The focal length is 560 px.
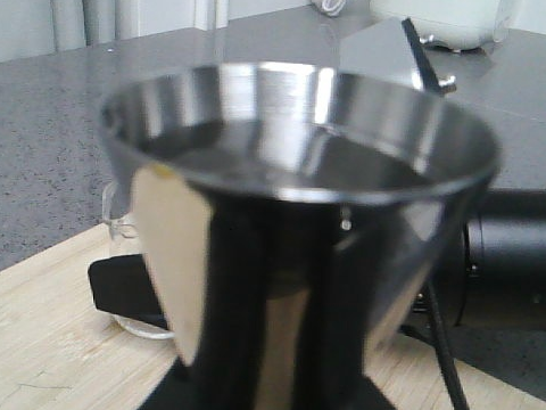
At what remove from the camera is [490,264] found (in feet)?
0.659

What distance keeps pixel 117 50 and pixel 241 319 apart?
67.3 cm

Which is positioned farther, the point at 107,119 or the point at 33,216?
the point at 33,216

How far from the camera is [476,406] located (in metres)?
0.234

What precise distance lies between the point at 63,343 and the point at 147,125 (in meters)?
0.187

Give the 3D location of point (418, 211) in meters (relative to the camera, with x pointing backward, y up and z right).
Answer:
(-0.052, -0.001, 0.013)

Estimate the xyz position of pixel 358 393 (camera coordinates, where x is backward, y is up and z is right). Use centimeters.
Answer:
(-8.4, -2.8, 1.3)

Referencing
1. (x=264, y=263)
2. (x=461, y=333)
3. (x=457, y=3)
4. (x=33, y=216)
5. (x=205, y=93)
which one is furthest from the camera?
(x=457, y=3)

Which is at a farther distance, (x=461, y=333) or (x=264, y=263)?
(x=461, y=333)

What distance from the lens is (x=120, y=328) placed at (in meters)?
0.246

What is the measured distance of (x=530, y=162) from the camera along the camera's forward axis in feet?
1.718

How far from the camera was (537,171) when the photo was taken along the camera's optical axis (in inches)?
19.94

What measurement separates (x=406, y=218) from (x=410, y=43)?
127 millimetres

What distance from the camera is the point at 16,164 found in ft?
1.314

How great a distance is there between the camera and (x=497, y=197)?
213mm

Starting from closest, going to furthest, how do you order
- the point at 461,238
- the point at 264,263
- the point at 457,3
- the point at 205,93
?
the point at 264,263 < the point at 205,93 < the point at 461,238 < the point at 457,3

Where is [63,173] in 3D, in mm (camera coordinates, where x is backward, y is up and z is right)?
(-397, 22, -149)

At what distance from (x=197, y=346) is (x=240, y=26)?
0.853 m

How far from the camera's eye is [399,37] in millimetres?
167

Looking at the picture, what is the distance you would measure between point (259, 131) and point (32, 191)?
32.3cm

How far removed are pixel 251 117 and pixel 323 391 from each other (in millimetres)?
42

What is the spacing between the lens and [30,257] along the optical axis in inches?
11.15
